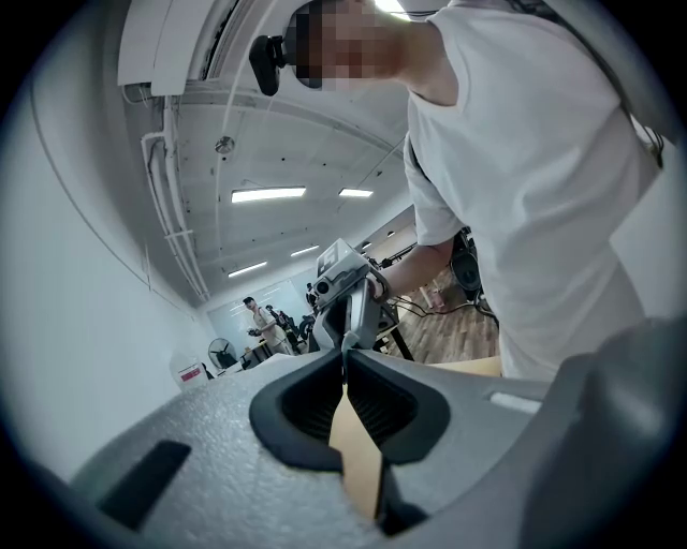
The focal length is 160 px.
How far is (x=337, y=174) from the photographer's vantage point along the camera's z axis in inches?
147.66

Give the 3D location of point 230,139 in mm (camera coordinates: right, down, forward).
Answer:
(-1085, -1267, 1110)

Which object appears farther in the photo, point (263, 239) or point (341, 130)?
point (263, 239)

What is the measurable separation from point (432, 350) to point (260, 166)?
3852 mm

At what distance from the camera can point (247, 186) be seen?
2.65 meters

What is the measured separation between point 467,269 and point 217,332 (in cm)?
611.9

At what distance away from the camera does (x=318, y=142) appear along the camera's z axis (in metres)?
2.52

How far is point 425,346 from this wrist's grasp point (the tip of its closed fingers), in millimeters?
2190

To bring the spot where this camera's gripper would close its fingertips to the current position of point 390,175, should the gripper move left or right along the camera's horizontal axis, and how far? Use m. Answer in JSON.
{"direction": "right", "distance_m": 1.425}

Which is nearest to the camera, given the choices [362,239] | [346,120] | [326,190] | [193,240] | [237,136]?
[237,136]

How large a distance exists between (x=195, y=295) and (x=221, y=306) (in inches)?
33.54

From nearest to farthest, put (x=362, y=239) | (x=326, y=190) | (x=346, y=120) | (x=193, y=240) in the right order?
(x=346, y=120) → (x=193, y=240) → (x=326, y=190) → (x=362, y=239)

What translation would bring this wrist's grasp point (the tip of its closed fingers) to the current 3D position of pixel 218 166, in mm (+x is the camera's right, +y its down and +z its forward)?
(-1437, -1253, 1282)

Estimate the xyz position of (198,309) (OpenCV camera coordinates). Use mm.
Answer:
(-4303, 1160, 3792)

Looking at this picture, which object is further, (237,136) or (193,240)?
(193,240)

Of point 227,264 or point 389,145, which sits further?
point 227,264

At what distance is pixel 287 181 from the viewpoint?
10.385ft

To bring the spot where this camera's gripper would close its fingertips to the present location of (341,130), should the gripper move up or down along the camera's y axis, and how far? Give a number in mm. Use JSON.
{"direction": "up", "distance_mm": 2424}

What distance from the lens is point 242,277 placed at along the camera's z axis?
481.4cm

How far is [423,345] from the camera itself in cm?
184.8

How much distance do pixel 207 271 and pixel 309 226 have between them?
3.87 m

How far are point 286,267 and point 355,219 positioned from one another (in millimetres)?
3021

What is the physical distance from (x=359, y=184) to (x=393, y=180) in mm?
1202

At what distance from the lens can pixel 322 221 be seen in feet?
19.33

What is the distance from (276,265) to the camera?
536.8 cm

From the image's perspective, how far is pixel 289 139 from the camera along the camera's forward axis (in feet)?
7.21

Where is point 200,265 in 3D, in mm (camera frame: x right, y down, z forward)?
(-4253, -154, 3905)
